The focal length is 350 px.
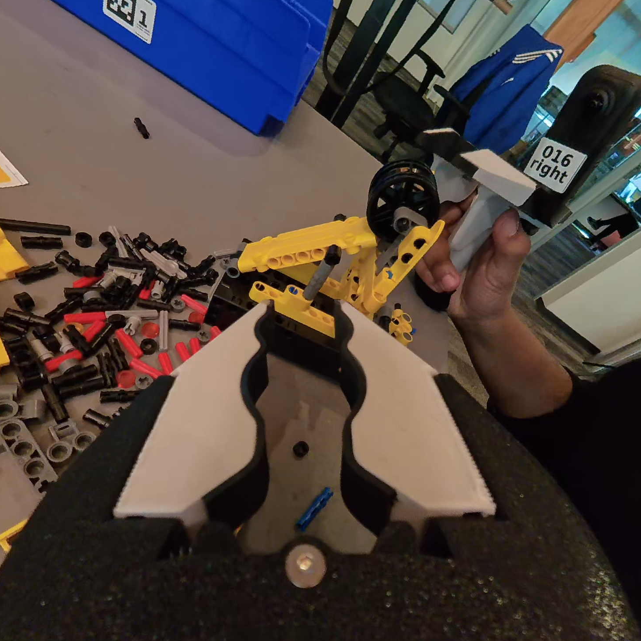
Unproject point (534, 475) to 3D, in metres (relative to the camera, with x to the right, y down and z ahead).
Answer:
(0.042, 0.031, 0.070)

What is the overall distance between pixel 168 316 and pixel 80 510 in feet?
0.432

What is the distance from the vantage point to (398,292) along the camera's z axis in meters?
0.338

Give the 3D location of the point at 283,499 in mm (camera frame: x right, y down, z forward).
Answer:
(-18, 85, 160)

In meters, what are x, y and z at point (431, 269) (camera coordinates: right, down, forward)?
(0.090, -0.040, 0.298)

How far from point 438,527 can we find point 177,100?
37.6cm

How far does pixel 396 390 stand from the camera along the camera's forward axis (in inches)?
3.53

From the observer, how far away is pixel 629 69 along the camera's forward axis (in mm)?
4483

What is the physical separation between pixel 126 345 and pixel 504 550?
0.160 metres

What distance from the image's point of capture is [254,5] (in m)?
0.285

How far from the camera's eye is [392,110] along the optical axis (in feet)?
6.134

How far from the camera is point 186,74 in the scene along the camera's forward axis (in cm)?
32.9

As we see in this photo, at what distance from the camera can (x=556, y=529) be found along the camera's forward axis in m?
0.060

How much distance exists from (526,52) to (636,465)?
234.0 centimetres

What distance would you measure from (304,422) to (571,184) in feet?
0.938

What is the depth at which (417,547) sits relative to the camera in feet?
0.185

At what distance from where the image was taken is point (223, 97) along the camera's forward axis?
339 mm
